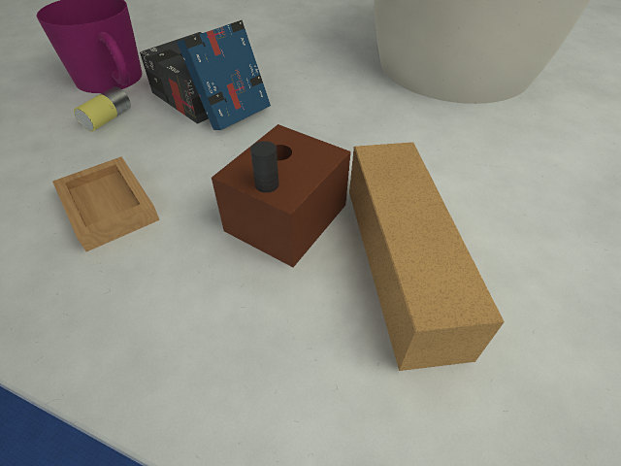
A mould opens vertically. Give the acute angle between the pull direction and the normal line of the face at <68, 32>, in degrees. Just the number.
86
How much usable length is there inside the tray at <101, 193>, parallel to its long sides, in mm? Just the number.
62
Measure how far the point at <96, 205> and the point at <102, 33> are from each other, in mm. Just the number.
206
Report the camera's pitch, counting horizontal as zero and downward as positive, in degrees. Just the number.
48
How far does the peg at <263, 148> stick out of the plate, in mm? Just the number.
30
